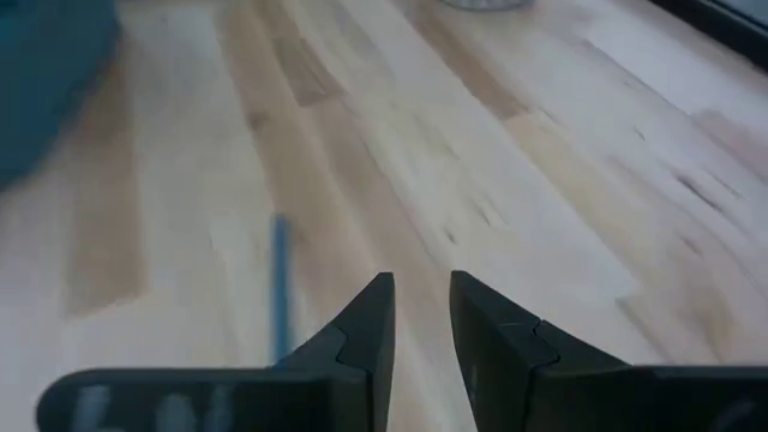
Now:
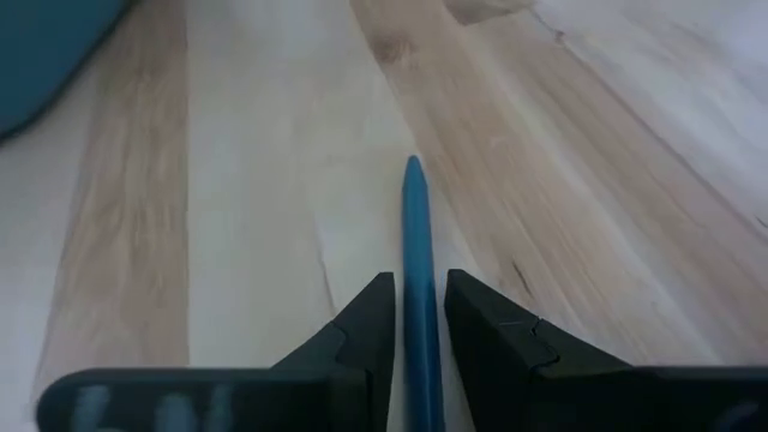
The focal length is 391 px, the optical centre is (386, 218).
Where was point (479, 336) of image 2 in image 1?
on the gripper
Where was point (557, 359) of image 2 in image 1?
on the gripper
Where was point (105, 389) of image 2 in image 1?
on the gripper
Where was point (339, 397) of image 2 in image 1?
on the gripper
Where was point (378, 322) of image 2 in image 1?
on the gripper
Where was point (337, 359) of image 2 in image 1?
on the gripper
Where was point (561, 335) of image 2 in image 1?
on the gripper
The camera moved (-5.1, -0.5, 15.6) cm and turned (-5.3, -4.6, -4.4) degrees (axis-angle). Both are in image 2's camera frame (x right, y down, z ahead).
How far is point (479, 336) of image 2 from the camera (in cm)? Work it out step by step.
Same point in image 1: it moves with the camera, so can't triangulate
Depth ≈ 7.6 cm
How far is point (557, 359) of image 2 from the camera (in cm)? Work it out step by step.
Same point in image 1: it moves with the camera, so can't triangulate
Depth ≈ 5.9 cm
